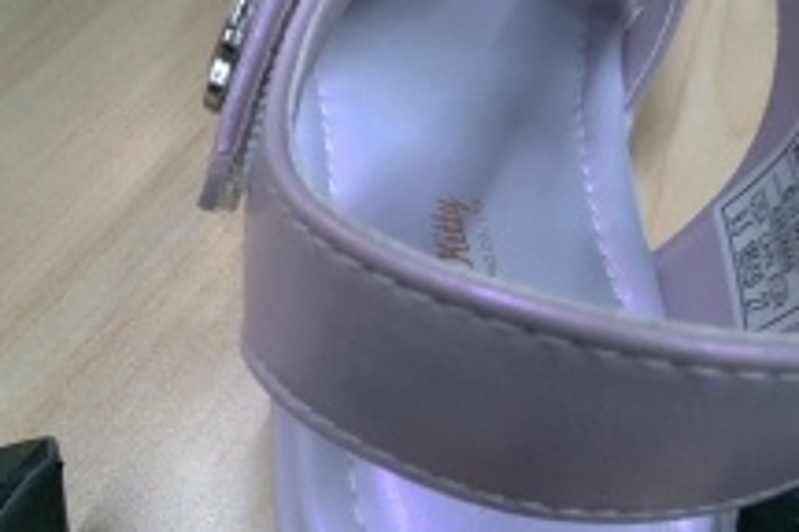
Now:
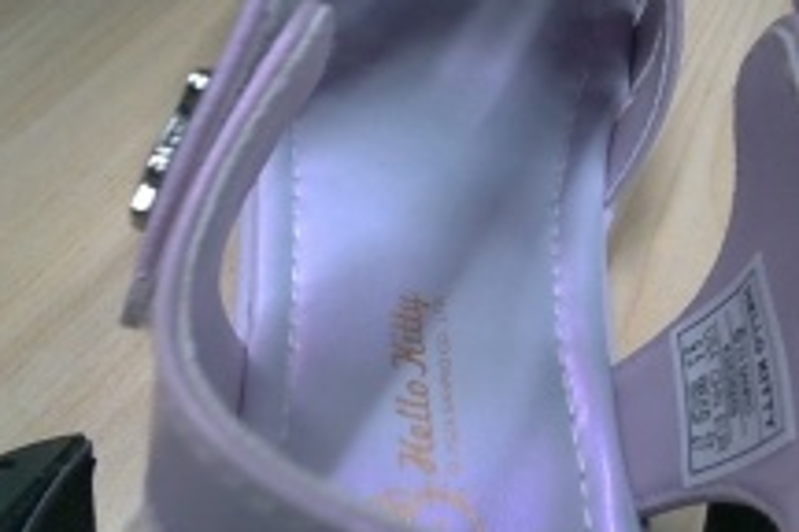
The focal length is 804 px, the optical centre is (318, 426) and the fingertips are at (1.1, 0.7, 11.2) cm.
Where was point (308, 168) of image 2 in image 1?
[333, 88]
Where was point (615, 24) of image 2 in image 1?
out of view
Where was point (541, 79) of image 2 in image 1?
out of view
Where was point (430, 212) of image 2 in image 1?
[457, 122]
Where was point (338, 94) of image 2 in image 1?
[357, 16]
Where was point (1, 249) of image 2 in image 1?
[25, 188]
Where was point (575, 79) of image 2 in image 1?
out of view
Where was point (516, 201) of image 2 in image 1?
[539, 107]
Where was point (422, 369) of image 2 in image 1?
[469, 265]
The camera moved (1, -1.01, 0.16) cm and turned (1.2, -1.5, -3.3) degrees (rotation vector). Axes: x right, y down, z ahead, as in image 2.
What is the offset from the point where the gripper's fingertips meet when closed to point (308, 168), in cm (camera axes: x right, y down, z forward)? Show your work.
In image 1: (333, 88)
Lens distortion: small
Without the rotation = (333, 88) rotated by (-1.2, 1.5, 3.3) degrees = (373, 109)
Disparity in x = 373 − 308 = 65 px
Pixels from centre = 373 − 318 = 55 px
Depth = (focal length × move right − pixels from centre × move ahead) / disparity = (804 × 1 − 55 × 0.16) / 65 = (804 − 8.8) / 65 = 795.2 / 65 = 12.2 cm
Right of the camera = (x − centre x) × depth / focal length = (308 − 318) × 12.2 / 804 = -0.2 cm
Down from the camera = (y − centre y) × depth / focal length = (168 − 426) × 12.2 / 804 = -3.9 cm
Offset = (right, down, depth) − fingertips = (-0.2, -3.9, 12.2) − (1.1, 0.7, 11.2) = (-1.3, -4.6, 1.0) cm
If I closed now, would that point be between the fingertips? no
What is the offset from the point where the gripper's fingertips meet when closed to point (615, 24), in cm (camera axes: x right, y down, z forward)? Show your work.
In image 1: out of view, so can't triangulate
Depth ≈ 13.2 cm
Right of the camera = (x − centre x) × depth / focal length = (615 − 318) × 13.2 / 804 = 4.9 cm
Down from the camera = (y − centre y) × depth / focal length = (24 − 426) × 13.2 / 804 = -6.6 cm
Offset = (right, down, depth) − fingertips = (4.9, -6.6, 13.2) − (1.1, 0.7, 11.2) = (3.8, -7.3, 2.0) cm
If I closed now, would that point be between the fingertips? no
